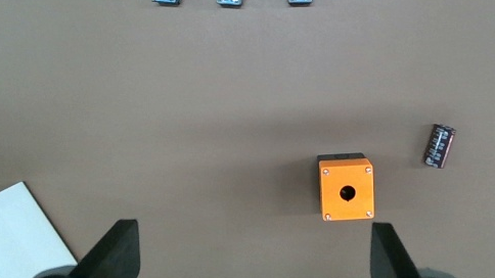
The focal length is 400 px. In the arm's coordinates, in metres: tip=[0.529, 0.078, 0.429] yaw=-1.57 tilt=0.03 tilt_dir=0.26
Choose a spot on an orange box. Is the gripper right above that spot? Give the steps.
Orange box: pixel (345, 173)
Going straight down, the gripper lands at: (277, 103)
Gap right in the picture: about 0.094 m
Gap up in the picture: about -0.091 m
Picture right, in the arm's axes = (cos(yaw), sin(yaw)) = (cos(-1.57), sin(-1.57)) = (0.001, -1.000)
Picture up, in the arm's axes = (-sin(yaw), cos(yaw)) = (1.000, 0.001)
Move = gap right * picture right + gap up * picture up = 0.094 * (0.001, -1.000) + (-0.091) * (1.000, 0.001) = (-0.091, -0.094) m
Target = tip + move = (0.529, 0.078) + (-0.091, -0.094) = (0.438, -0.016) m
Distance to move = sqrt((-0.091)^2 + (-0.094)^2) = 0.131 m
Lined up (within 0.02 m)? 0.131 >= 0.02, so no
